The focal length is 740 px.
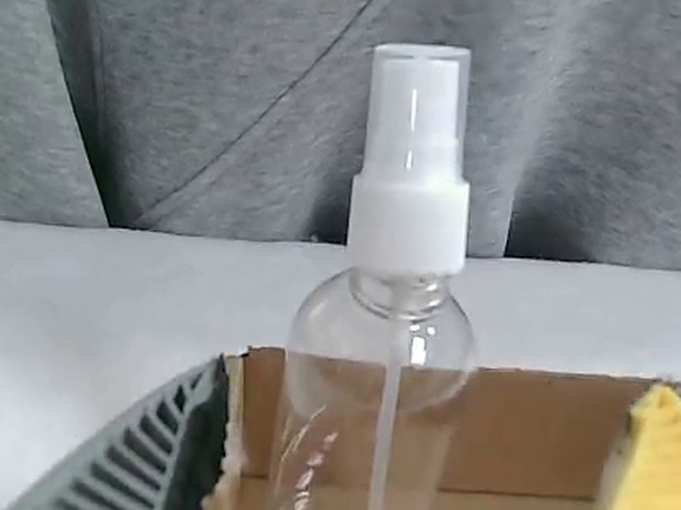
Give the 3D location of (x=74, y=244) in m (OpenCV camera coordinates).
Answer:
(-0.113, -0.004, 0.309)

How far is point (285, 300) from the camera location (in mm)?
302

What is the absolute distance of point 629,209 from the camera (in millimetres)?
376

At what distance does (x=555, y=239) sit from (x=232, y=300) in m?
0.179

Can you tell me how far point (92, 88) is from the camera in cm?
33.9

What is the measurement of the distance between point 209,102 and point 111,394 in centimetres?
14.4

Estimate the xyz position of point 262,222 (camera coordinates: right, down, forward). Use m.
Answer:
(-0.038, -0.016, 0.362)

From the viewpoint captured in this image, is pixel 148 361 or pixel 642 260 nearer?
pixel 148 361

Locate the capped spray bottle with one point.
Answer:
(374, 458)

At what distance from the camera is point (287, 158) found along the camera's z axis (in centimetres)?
34.8

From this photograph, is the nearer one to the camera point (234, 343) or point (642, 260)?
point (234, 343)

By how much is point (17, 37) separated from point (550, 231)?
0.269 m

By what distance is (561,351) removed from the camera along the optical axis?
309 mm

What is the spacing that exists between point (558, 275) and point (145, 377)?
0.663ft

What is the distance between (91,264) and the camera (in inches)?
11.86

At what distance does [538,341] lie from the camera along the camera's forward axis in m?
0.315

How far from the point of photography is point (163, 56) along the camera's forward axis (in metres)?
0.322
